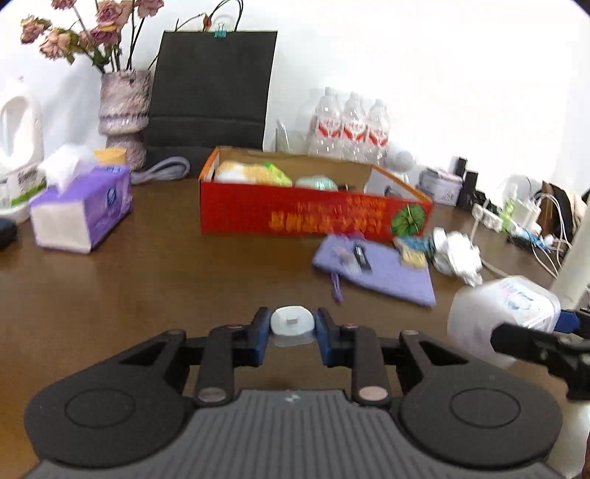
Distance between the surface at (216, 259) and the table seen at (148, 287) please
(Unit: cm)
8.2 cm
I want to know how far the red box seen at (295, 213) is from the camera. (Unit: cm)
33.4 cm
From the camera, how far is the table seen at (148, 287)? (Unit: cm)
23.0 cm
